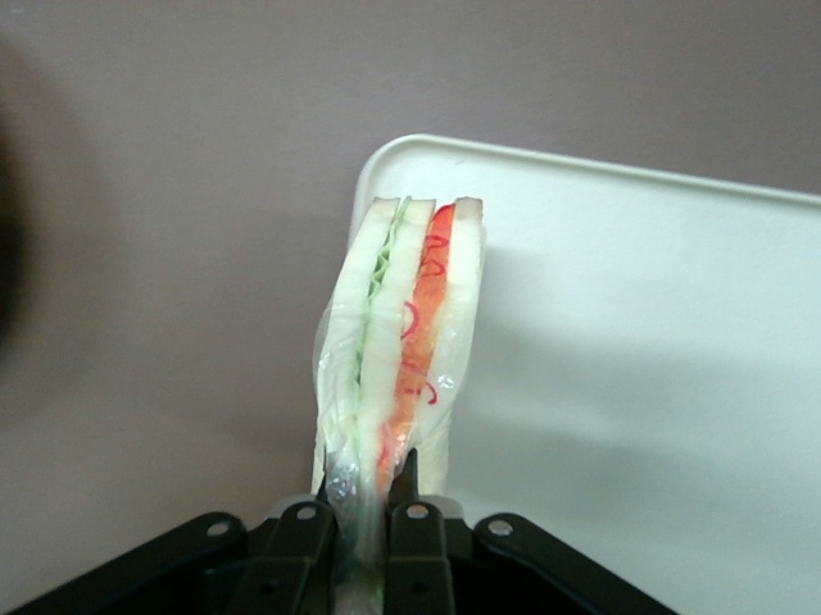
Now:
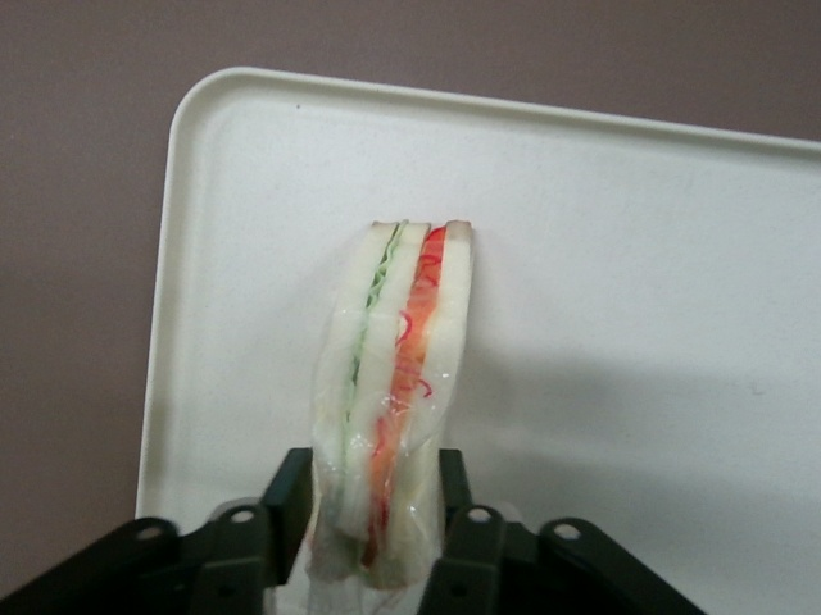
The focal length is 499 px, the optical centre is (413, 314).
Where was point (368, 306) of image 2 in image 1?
moved
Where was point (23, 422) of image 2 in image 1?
[227, 398]
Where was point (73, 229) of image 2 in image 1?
[273, 253]
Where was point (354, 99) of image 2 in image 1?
[505, 159]
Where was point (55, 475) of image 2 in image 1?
[250, 440]
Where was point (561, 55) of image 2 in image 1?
[676, 129]
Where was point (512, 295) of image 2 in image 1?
[623, 318]
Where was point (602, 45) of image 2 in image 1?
[711, 121]
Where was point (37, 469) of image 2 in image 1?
[237, 435]
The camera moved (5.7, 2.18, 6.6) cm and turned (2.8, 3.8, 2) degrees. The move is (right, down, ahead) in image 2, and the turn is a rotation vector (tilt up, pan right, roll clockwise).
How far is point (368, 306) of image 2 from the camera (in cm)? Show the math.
Same point in image 1: it moved, so can't triangulate
Depth ≈ 16.7 cm
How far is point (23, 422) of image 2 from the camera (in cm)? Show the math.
Same point in image 1: (227, 398)
Lens distortion: small
Corrected for the turn = (227, 398) rotated by (-2.8, -3.8, -2) degrees = (190, 433)
Parallax in x = 190 - 23 = 167 px
Pixels from centre = 190 - 413 = -223 px
Depth = (focal length × move right - pixels from centre × move ahead) / parallax = (499 × 5.7 - (-223) × 6.6) / 167 = (2844.3 - (-1471.8)) / 167 = 4316.1 / 167 = 25.8 cm
